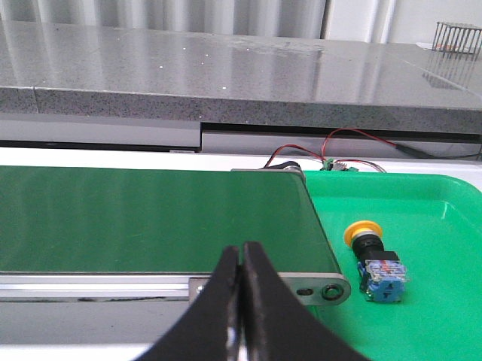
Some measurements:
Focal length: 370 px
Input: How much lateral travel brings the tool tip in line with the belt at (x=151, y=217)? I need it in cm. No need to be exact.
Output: I'd say 8 centimetres to the left.
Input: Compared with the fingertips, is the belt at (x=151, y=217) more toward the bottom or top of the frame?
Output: The belt at (x=151, y=217) is nearer the top of the frame than the fingertips.
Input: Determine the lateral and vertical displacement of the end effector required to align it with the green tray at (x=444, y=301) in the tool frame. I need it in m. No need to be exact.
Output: Shift 0.18 metres to the right and 0.16 metres down.
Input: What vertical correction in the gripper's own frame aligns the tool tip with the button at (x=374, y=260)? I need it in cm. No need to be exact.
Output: In the tool frame, the vertical correction needed to align with the button at (x=374, y=260) is 12 centimetres down.
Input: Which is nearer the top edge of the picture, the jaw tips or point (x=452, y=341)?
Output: The jaw tips are nearer the top of the picture than point (x=452, y=341).
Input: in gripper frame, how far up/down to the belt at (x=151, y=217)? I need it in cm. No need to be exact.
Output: The TCP, moving up or down in the end effector's frame to center on the belt at (x=151, y=217), needs to go 8 centimetres down.
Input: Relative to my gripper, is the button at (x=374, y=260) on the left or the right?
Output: From what I can see, right.
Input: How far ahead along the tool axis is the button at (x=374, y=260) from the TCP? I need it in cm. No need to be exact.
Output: 19 centimetres.
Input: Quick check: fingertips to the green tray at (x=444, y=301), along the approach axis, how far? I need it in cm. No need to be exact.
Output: Approximately 18 centimetres.
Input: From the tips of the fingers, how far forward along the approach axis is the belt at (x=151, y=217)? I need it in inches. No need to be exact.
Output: That'd be 7 inches.
